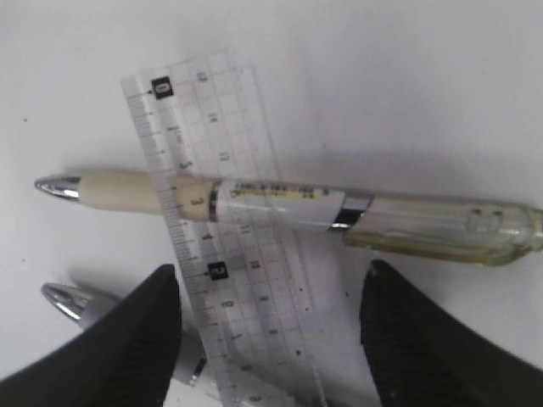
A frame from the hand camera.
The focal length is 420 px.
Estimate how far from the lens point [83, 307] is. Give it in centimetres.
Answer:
Somewhere near 12.9 centimetres.
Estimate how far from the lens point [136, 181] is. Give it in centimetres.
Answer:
Somewhere near 11.8 centimetres.
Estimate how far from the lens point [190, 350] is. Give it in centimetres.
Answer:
Somewhere near 12.7 centimetres.
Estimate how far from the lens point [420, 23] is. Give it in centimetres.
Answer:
Somewhere near 10.4 centimetres.
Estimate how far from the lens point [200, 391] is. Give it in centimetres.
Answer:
Somewhere near 12.8 centimetres.
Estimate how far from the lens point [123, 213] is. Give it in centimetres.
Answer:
Somewhere near 12.8 centimetres.
